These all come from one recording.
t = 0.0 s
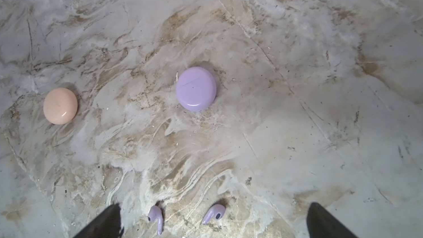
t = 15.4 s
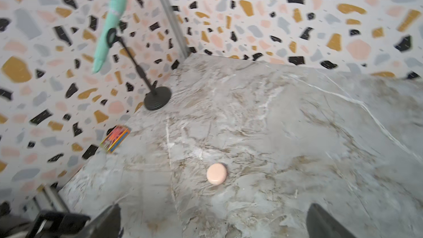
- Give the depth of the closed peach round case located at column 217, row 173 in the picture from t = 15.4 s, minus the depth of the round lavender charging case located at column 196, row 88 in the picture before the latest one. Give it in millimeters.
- 240 millimetres.
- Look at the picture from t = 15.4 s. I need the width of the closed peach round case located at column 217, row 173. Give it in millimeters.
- 52 millimetres.
